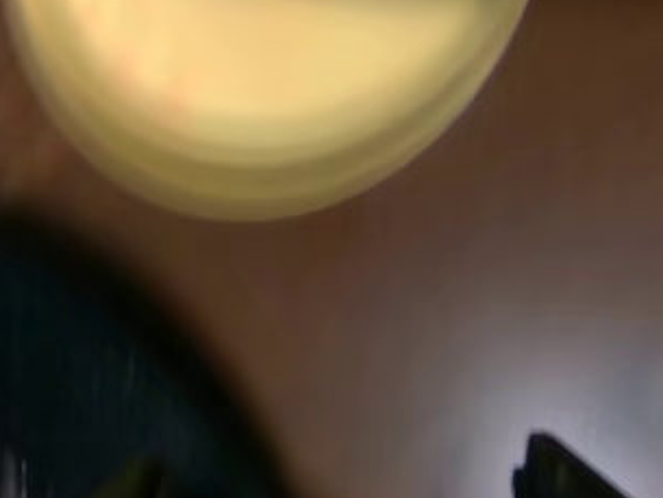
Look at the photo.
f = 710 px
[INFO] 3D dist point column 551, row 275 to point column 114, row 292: 16.9 centimetres
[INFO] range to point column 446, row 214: 23.3 centimetres
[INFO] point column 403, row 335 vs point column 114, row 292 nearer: Point column 403, row 335
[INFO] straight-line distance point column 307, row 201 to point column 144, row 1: 9.3 centimetres
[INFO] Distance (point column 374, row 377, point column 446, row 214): 6.4 centimetres
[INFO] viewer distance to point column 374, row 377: 25.2 centimetres
